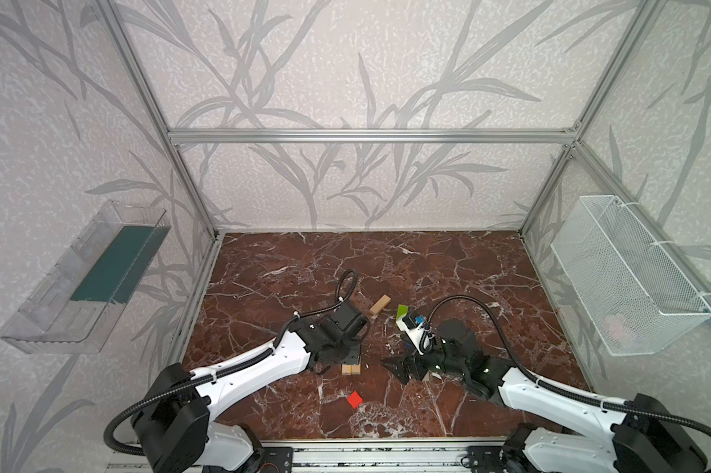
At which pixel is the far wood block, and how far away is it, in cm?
(381, 302), 102.7 cm
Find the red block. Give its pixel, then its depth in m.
(355, 399), 0.847 m
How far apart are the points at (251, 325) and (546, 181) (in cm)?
107.1
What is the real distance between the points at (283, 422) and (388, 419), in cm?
26.2
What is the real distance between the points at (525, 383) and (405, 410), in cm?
36.0
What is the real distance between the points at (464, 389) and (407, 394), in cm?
25.9
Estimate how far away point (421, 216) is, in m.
1.25
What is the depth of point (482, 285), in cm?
108.9
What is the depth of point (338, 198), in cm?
117.9
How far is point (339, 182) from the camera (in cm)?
112.3
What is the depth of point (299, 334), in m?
0.57
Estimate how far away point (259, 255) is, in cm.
117.3
